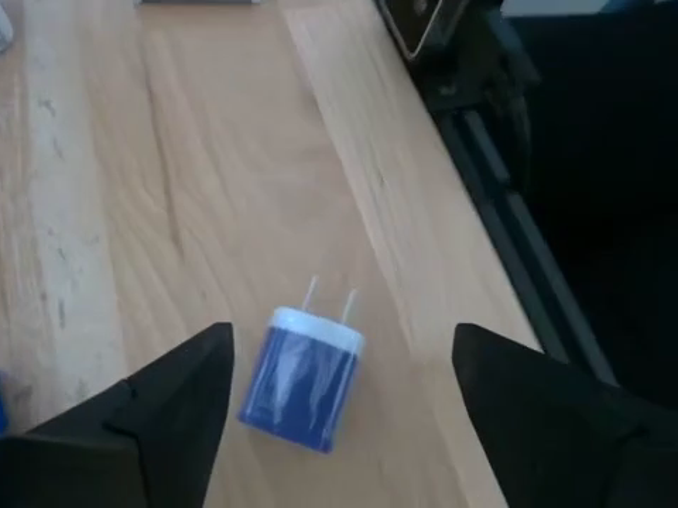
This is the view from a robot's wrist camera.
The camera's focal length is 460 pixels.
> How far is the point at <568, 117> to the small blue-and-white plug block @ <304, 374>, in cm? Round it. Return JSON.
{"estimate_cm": 15}
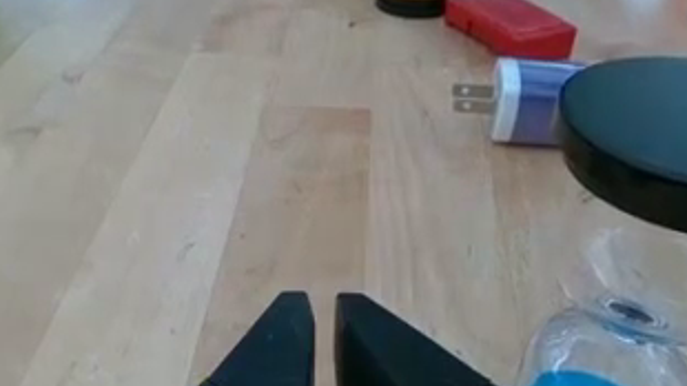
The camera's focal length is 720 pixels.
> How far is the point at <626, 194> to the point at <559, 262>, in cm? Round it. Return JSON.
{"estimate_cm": 13}
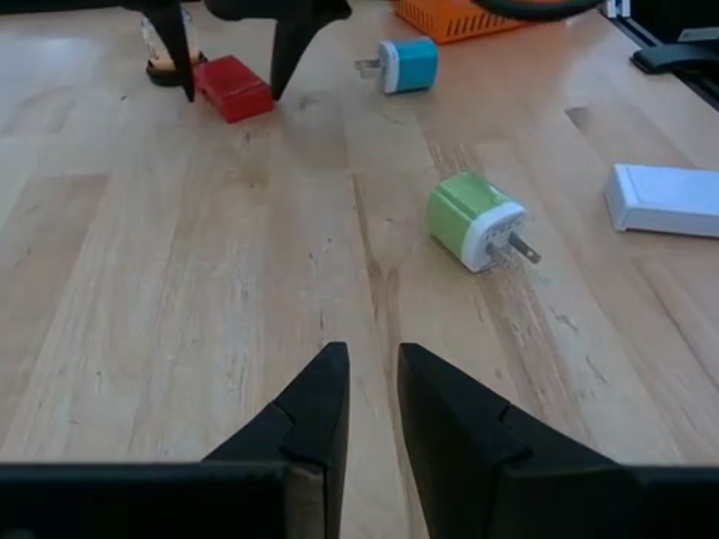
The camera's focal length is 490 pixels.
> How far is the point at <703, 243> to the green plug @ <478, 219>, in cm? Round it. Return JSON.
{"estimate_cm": 11}
